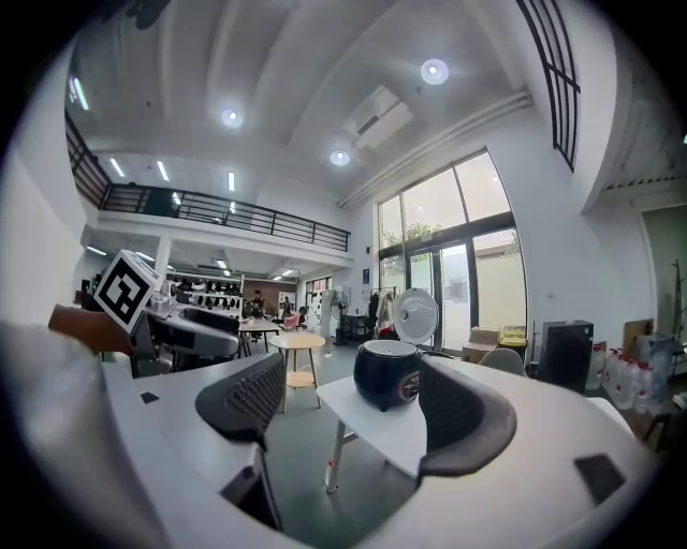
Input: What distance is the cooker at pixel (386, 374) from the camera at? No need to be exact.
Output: 62 centimetres or so.
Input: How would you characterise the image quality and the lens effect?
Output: Strong fisheye distortion with dark, vignetted corners.
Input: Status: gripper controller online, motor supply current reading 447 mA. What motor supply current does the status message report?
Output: 447 mA
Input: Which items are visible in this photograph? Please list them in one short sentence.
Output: The view includes a dark rice cooker with its lid raised, white tables, a small round wooden table, chairs, cardboard boxes, bottles, a cube with a black-and-white marker, and large windows.
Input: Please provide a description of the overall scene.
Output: The photograph shows a spacious, high-ceilinged indoor workspace with a railed upper level and tall glass doors and windows. An open, dark-coloured cooker stands on a white table near the centre, with the black textured gripper fingers in the foreground. Further tables, chairs and shelving occupy the background, while boxes and bottles are gathered on the right.
